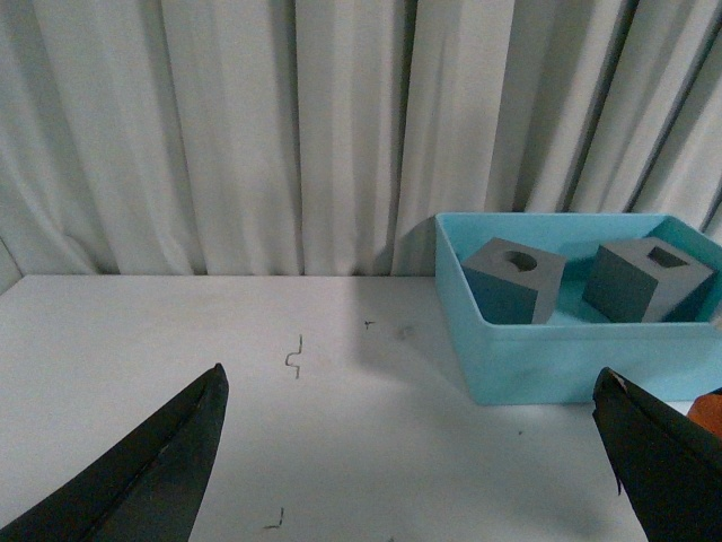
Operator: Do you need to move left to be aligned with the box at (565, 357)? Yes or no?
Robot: no
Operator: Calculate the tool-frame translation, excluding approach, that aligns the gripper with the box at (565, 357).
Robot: The alignment correction needed for the box at (565, 357) in the end effector's frame is 17.2 centimeters to the right and 18.9 centimeters down.
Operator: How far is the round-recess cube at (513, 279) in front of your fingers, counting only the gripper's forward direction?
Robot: 32.8 centimeters more.
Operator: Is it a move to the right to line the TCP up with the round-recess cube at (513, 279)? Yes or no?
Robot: yes
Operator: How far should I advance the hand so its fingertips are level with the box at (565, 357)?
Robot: 22.9 centimeters ahead.
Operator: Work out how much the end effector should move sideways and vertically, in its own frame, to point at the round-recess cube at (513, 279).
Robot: Move 15.2 centimeters to the right and 16.7 centimeters down.
